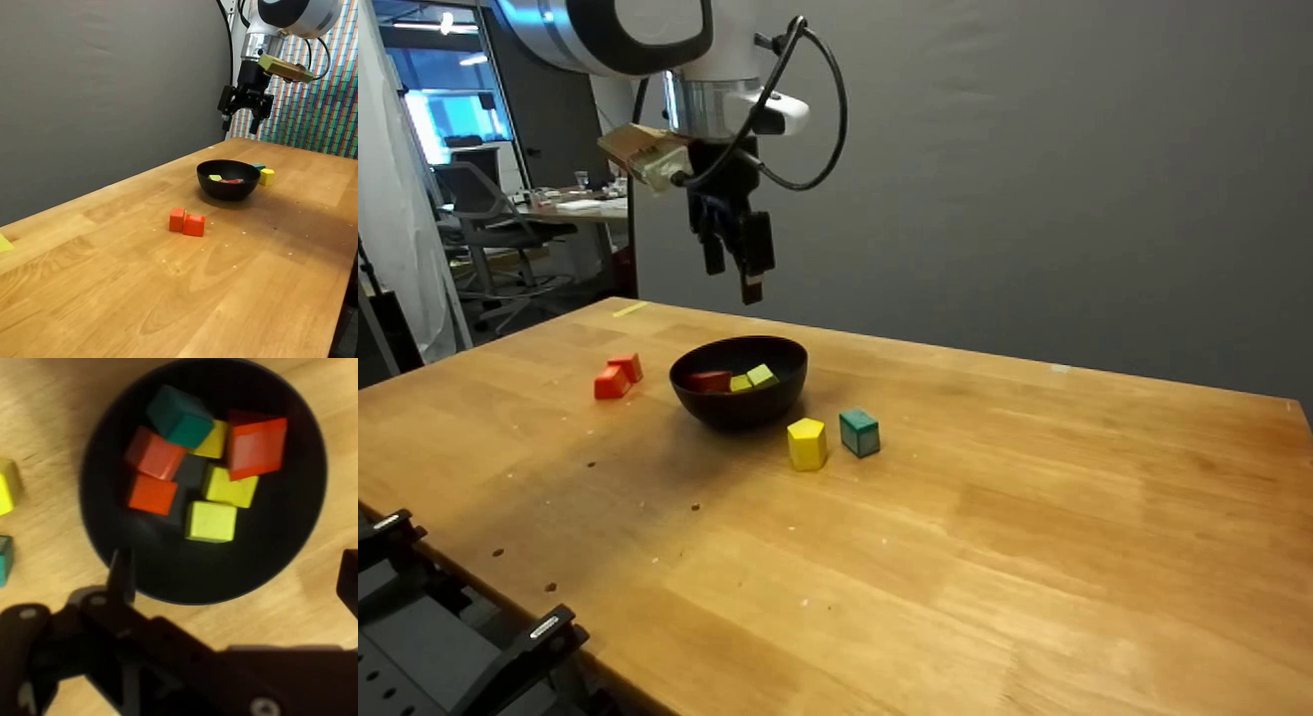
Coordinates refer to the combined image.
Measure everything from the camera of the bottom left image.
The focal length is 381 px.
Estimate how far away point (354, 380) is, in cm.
30.9
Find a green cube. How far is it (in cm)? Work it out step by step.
Position in the image: (180, 417)
Edge pixels: (152, 399), (206, 437)
Apparent size = √((206 - 152)² + (437 - 399)²) = 66 px
Real size ≈ 4.4 cm
Depth = focal length × real size / apparent size = 381 × 4.4 / 66 = 25.4 cm
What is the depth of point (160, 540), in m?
0.313
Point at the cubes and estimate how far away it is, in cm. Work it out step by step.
Position in the image: (232, 488)
Edge pixels: (206, 481), (253, 493)
Apparent size = √((253 - 206)² + (493 - 481)²) = 49 px
Real size ≈ 3.9 cm
Depth = focal length × real size / apparent size = 381 × 3.9 / 49 = 30.3 cm
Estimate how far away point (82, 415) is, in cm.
28.0
